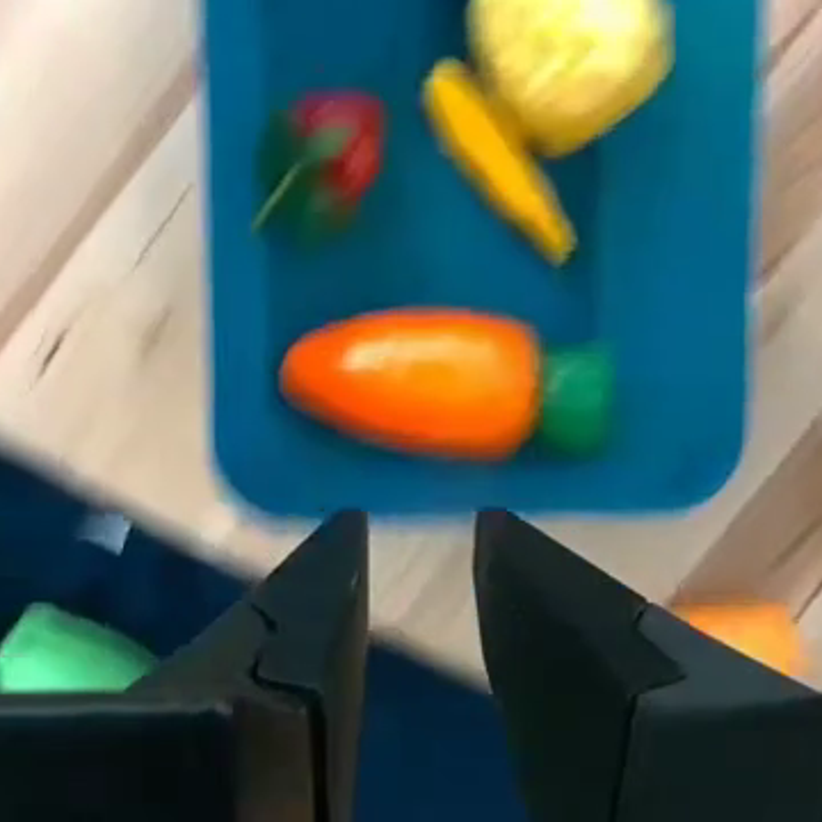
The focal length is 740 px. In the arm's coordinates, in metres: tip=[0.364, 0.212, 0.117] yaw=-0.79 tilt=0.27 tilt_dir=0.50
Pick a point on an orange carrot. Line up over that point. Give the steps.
Orange carrot: pixel (416, 382)
Spot straight below the gripper: (374, 450)
Offset right in the image ≈ 0.010 m
Offset up in the image ≈ 0.020 m
Image right, in the arm's axes = (cos(yaw), sin(yaw)) = (cos(-0.79), sin(-0.79)) = (0.704, -0.710)
Image up, in the arm's axes = (-sin(yaw), cos(yaw)) = (0.710, 0.704)
Move = offset right × image right + offset up × image up = 0.010 × (0.704, -0.710) + 0.020 × (0.710, 0.704) = (0.021, 0.007) m
Goal = tip + move = (0.364, 0.212) + (0.021, 0.007) = (0.385, 0.219) m
Length of the move = √(0.021² + 0.007²) = 0.022 m
Already lined up (within 0.02 m)? 0.022 ≥ 0.02, so no
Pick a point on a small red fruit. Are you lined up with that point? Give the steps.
Small red fruit: pixel (325, 156)
Spot straight below the gripper: (374, 450)
Offset right in the image ≈ -0.014 m
Offset up in the image ≈ 0.078 m
Image right, in the arm's axes = (cos(yaw), sin(yaw)) = (cos(-0.79), sin(-0.79)) = (0.704, -0.710)
Image up, in the arm's axes = (-sin(yaw), cos(yaw)) = (0.710, 0.704)
Move = offset right × image right + offset up × image up = -0.014 × (0.704, -0.710) + 0.078 × (0.710, 0.704) = (0.046, 0.065) m
Goal = tip + move = (0.364, 0.212) + (0.046, 0.065) = (0.410, 0.277) m
Length of the move = √(0.046² + 0.065²) = 0.080 m
Lined up (within 0.02 m)? 0.080 ≥ 0.02, so no
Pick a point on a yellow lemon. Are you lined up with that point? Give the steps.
Yellow lemon: pixel (567, 55)
Spot straight below the gripper: (374, 450)
Offset right in the image ≈ 0.046 m
Offset up in the image ≈ 0.100 m
Image right, in the arm's axes = (cos(yaw), sin(yaw)) = (cos(-0.79), sin(-0.79)) = (0.704, -0.710)
Image up, in the arm's axes = (-sin(yaw), cos(yaw)) = (0.710, 0.704)
Move = offset right × image right + offset up × image up = 0.046 × (0.704, -0.710) + 0.100 × (0.710, 0.704) = (0.103, 0.038) m
Goal = tip + move = (0.364, 0.212) + (0.103, 0.038) = (0.467, 0.250) m
Length of the move = √(0.103² + 0.038²) = 0.110 m
Lined up (within 0.02 m)? 0.110 ≥ 0.02, so no
